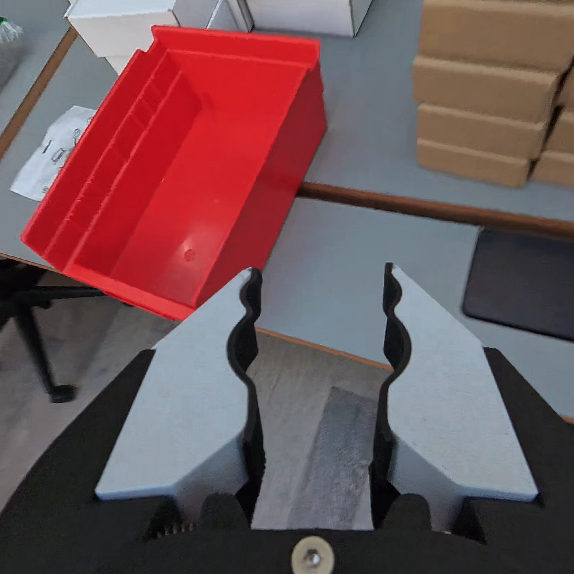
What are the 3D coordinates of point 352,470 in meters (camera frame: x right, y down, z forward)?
(0.183, 0.500, 0.961)

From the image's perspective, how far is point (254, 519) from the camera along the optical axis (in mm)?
999

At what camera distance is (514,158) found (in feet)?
1.053

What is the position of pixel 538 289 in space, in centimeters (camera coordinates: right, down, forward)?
(23.1, 0.4, 31.3)

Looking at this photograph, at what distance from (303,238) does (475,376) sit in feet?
1.116

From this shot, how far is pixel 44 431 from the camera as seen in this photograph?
131.6 centimetres

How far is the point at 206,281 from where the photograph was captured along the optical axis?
1.022 feet

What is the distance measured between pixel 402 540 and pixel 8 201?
2.263ft

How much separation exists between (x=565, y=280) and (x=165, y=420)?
0.363m

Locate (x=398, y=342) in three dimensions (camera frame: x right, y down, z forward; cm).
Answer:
(3.1, 1.6, 9.7)

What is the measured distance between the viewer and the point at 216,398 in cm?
8.0

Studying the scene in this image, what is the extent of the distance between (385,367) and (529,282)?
0.155m

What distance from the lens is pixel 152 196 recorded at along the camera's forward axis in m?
0.494

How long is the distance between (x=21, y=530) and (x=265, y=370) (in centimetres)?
110.2

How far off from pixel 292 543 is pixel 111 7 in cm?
59.6

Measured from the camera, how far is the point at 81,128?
0.579 metres

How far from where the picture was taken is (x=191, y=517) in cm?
6.7

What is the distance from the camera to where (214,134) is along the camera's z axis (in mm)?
506
